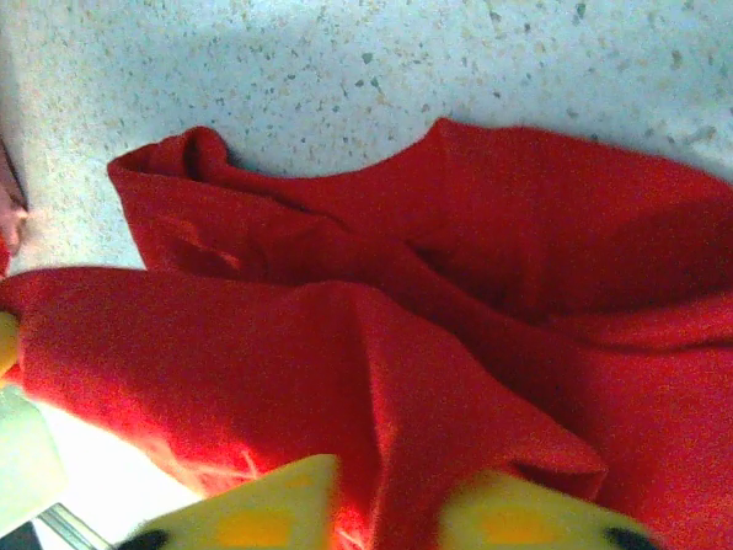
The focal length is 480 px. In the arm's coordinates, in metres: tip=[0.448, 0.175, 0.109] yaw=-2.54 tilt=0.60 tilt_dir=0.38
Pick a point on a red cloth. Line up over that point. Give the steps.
Red cloth: at (528, 302)
Going straight down, the gripper lands at: (509, 348)
Gap right in the image ≈ 0.002 m
Gap up in the image ≈ 0.013 m
Image right, in the arm's axes = (cos(yaw), sin(yaw)) = (cos(-2.54), sin(-2.54)) = (-0.824, -0.566)
Image up, in the arm's axes = (-sin(yaw), cos(yaw)) = (0.566, -0.824)
Move = gap right · image right + gap up · image up = 0.002 · (-0.824, -0.566) + 0.013 · (0.566, -0.824) = (0.006, -0.012) m
Target = tip + move = (0.448, 0.175) + (0.006, -0.012) = (0.454, 0.163) m
Length of the move = √(0.006² + (-0.012)²) = 0.013 m
Lined up before moving (within 0.02 m)? 0.013 < 0.02, so yes
